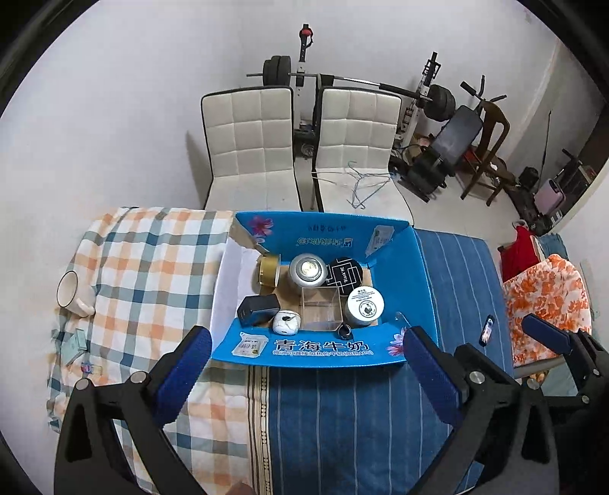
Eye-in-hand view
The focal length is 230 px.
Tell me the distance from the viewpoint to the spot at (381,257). 45.6 cm
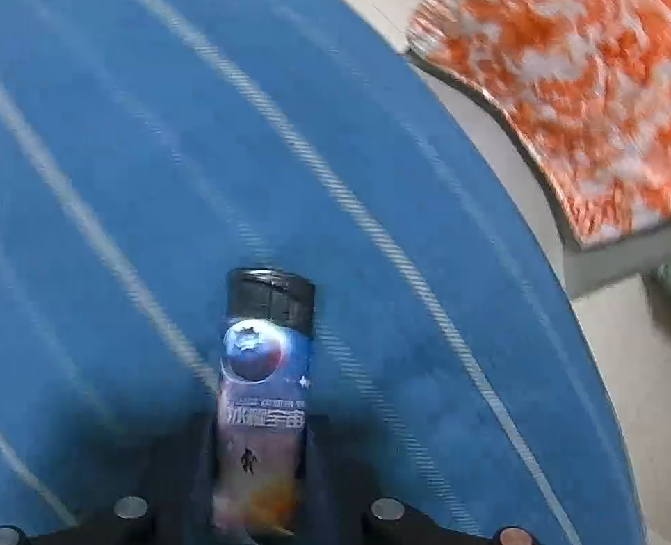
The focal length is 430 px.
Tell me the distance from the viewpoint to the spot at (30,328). 10.3 cm
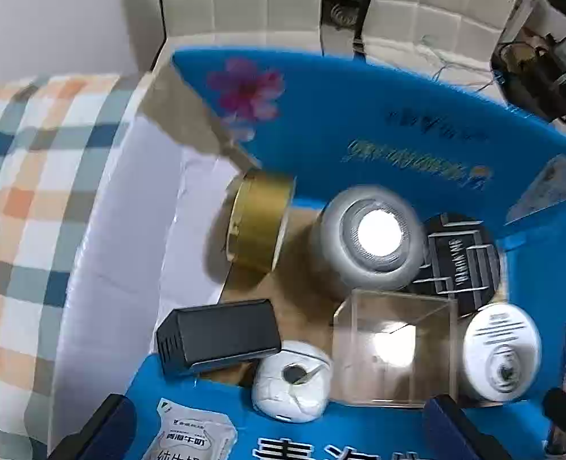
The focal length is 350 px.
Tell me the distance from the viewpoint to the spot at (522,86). 121.0 cm
